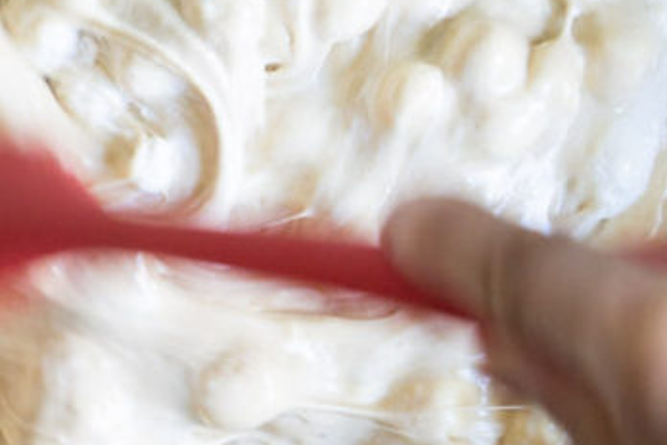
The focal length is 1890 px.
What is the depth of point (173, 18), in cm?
37.9
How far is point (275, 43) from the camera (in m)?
0.383
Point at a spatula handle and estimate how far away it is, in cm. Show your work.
Location: (278, 256)
Opposite edges: (102, 225), (470, 315)
Span in pixels = √((470 - 102)² + (315 - 225)²) = 379 px
True span ≈ 6.5 cm
Distance from the camera = focal length · true span / span in pixels = 1890 · 6.5 / 379 = 32.4 cm
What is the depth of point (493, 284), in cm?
26.5
